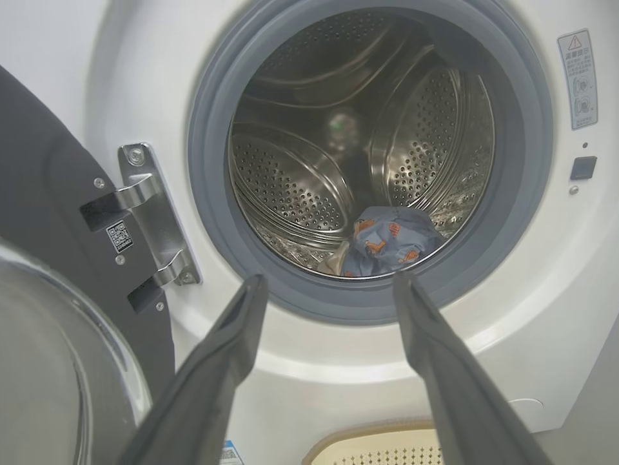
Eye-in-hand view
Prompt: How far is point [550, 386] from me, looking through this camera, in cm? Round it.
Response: 40 cm

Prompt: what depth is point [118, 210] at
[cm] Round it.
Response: 25 cm

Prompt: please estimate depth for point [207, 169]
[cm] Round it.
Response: 27 cm

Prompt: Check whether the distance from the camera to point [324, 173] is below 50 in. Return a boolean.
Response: true

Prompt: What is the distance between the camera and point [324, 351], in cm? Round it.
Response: 38 cm

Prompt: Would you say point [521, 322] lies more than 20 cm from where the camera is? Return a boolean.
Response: true

